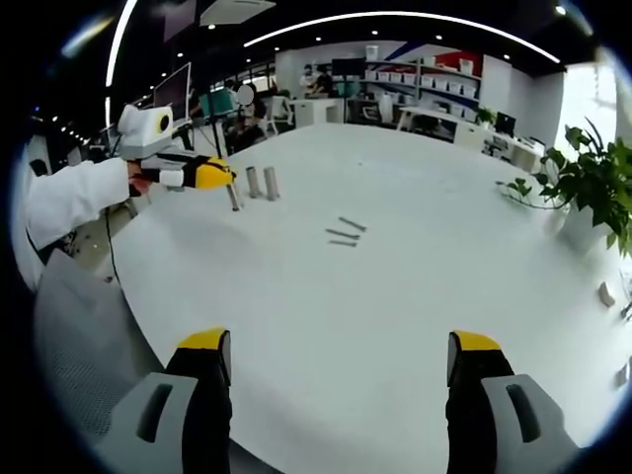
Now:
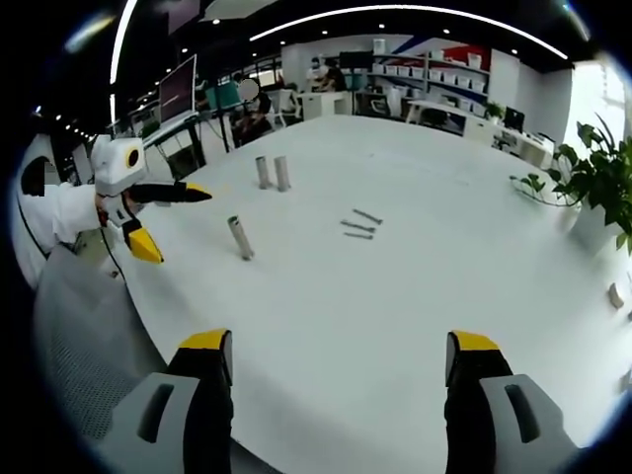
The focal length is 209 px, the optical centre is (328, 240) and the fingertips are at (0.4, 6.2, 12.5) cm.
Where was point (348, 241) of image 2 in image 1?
[337, 248]
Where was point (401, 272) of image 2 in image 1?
[386, 277]
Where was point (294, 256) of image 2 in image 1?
[283, 263]
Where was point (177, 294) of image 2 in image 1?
[172, 299]
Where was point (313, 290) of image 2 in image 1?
[301, 295]
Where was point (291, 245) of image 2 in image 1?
[280, 252]
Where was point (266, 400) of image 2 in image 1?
[261, 401]
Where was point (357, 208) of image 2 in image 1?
[344, 217]
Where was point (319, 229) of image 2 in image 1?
[308, 237]
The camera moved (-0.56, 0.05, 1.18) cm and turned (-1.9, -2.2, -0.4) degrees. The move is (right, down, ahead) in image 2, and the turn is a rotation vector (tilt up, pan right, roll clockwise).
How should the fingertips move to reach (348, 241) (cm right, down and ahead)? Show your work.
Same point in image 1: (337, 248)
Lens distortion: small
Without the rotation = (337, 248) rotated by (1.9, 2.2, 0.4) degrees = (345, 241)
Disparity in x = 345 - 348 = -3 px, too small to triangulate
Depth by eye ≈ 27.6 cm
Right of the camera = (x - centre x) × depth / focal length = (348 - 328) × 27.6 / 209 = 2.6 cm
Down from the camera = (y - centre y) × depth / focal length = (241 - 240) × 27.6 / 209 = 0.1 cm
From the fingertips = (right, down, depth) - fingertips = (2.6, 0.1, 27.6) - (0.4, 6.2, 12.5) = (2.2, -6.1, 15.1) cm
Between the fingers? no
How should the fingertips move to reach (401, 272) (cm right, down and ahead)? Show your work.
Same point in image 1: (386, 277)
Lens distortion: small
Without the rotation = (386, 277) rotated by (1.9, 2.2, 0.4) degrees = (394, 271)
Disparity in x = 394 - 401 = -7 px, too small to triangulate
Depth by eye ≈ 23.4 cm
Right of the camera ≈ 8.6 cm
Down from the camera ≈ 3.7 cm
From the fingertips = (right, down, depth) - fingertips = (8.6, 3.7, 23.4) - (0.4, 6.2, 12.5) = (8.2, -2.5, 10.9) cm
Between the fingers? no
